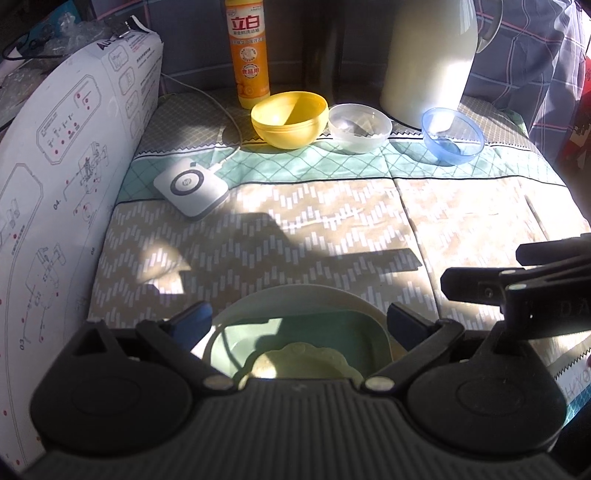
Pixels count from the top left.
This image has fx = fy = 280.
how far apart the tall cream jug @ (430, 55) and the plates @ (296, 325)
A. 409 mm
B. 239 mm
A
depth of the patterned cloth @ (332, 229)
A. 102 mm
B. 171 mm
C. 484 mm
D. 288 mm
D
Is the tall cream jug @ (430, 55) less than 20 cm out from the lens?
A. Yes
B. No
B
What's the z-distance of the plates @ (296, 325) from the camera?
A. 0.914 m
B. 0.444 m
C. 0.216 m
C
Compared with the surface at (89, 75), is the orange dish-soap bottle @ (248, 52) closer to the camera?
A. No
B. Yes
A
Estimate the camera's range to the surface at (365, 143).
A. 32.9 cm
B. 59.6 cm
A
